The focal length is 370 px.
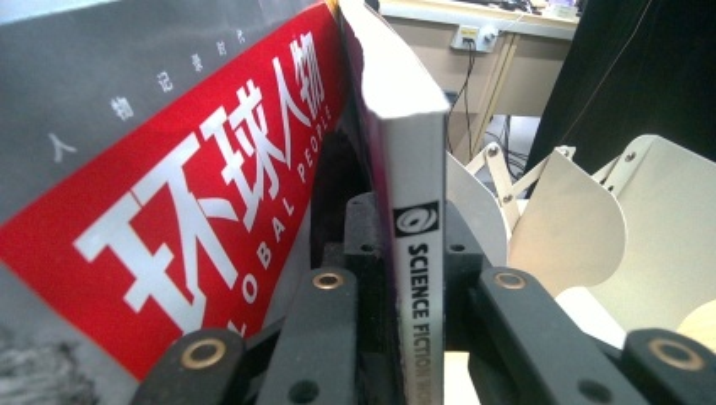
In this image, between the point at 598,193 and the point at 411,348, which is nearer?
the point at 411,348

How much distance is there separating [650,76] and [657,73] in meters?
0.022

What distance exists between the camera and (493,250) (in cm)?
22.0

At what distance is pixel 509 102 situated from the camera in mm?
1662

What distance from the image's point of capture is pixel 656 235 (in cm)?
32.2

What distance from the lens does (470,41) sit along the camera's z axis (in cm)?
143.4

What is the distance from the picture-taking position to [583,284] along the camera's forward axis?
287mm

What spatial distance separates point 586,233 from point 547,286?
0.214 feet

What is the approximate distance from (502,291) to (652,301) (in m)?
0.357

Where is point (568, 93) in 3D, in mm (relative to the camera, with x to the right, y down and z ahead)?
(774, -404, 1345)

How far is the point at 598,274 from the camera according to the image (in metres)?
0.273

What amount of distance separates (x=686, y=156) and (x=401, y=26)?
123.0cm

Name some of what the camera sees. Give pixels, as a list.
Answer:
- red-titled magazine (195,210)

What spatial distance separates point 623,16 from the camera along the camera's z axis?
119.4 cm

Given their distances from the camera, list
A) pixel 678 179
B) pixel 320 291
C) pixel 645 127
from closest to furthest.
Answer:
pixel 320 291 < pixel 678 179 < pixel 645 127

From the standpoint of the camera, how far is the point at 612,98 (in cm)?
130.4

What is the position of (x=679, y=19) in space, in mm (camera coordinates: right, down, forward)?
(1024, -586, 1164)

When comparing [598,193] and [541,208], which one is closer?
[598,193]
